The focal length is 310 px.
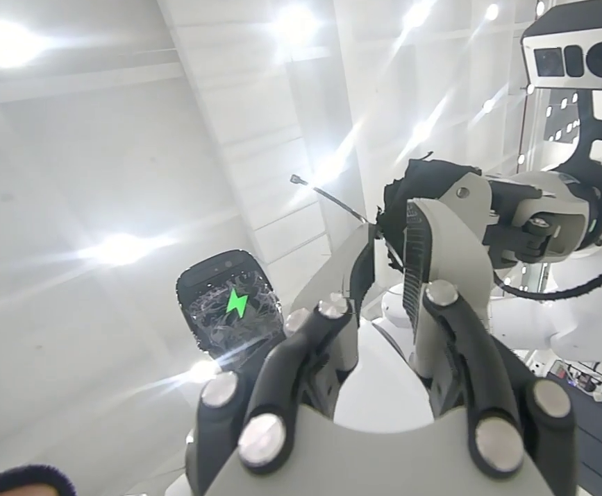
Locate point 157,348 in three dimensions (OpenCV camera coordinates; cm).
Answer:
(-118.2, 86.7, 327.4)

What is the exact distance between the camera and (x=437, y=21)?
3117mm

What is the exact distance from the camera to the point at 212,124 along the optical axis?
7.702 ft

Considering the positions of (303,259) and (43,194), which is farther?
(303,259)

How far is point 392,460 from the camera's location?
2.42 inches

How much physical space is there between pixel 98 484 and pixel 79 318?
5.543 ft

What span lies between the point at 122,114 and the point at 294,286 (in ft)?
6.501

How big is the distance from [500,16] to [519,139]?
7.848 feet

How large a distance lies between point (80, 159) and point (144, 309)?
4.206 feet

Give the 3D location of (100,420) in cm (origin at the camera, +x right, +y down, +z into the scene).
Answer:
(-153.0, 137.7, 319.5)

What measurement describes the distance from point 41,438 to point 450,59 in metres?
5.350

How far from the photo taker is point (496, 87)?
13.418ft

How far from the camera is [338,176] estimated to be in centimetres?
325.7

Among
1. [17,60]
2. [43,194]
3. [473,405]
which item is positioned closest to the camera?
[473,405]

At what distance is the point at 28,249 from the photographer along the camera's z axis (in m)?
2.482

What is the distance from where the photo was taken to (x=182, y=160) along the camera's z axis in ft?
8.839

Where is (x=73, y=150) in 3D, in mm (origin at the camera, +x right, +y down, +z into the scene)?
(-1391, -648, 2414)

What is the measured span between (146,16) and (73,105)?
73.9 cm

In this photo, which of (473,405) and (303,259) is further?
(303,259)

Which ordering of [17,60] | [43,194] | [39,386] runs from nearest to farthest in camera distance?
[17,60] < [43,194] < [39,386]

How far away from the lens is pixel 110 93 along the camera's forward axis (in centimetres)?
235.5

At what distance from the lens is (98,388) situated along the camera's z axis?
312.0cm

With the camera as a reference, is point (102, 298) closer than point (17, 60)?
No
